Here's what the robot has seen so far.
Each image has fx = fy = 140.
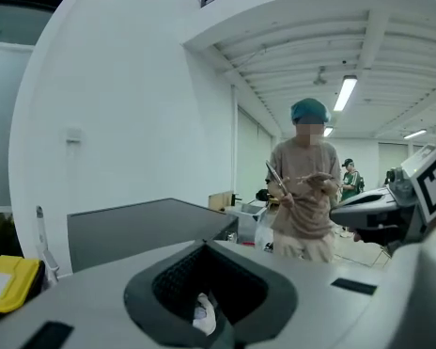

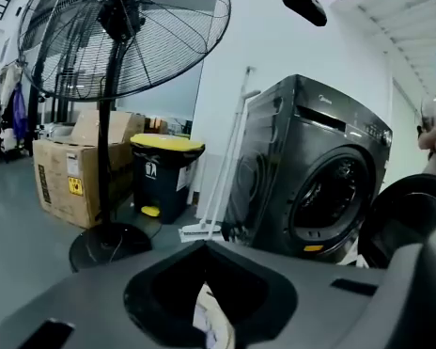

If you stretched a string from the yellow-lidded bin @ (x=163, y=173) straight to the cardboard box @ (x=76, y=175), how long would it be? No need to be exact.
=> 0.5 m
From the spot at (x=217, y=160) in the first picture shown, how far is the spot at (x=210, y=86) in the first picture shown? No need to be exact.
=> It comes to 1.0 m.
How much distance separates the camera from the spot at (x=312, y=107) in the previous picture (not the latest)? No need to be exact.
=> It's 0.7 m away.
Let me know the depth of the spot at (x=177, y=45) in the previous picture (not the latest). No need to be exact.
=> That's 1.1 m.
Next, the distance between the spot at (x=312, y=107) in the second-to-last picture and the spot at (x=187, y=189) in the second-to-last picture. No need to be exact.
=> I'd say 1.2 m.
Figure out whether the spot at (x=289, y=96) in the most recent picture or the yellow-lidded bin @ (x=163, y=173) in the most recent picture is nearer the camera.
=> The spot at (x=289, y=96) in the most recent picture is closest.
